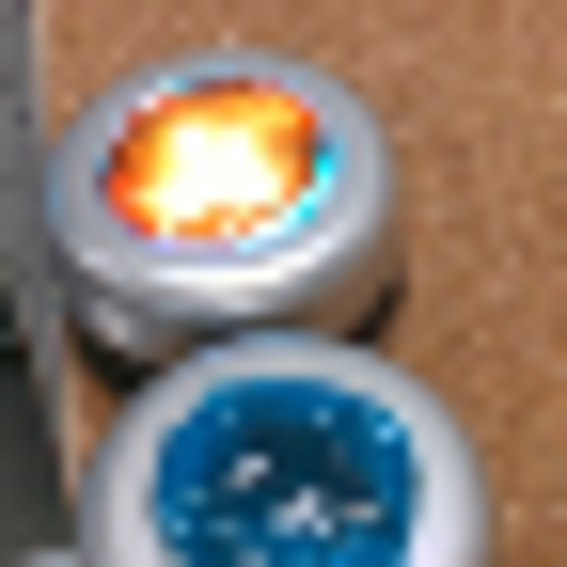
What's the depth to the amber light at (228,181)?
~0.307m.
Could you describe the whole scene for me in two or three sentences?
Two round, silvery objects sit close together on a speckled brown surface in a blurry close-up. The upper one has a bright orange and yellow glowing centre, while the lower one has a sparkly blue centre and is cut off by the bottom of the photo. A grey area runs along the left edge.
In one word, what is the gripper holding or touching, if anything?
Nothing
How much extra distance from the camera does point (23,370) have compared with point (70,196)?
~1.609m.
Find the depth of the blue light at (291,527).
~0.258m.
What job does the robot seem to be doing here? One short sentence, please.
No clear task can be made out from this close-up view.
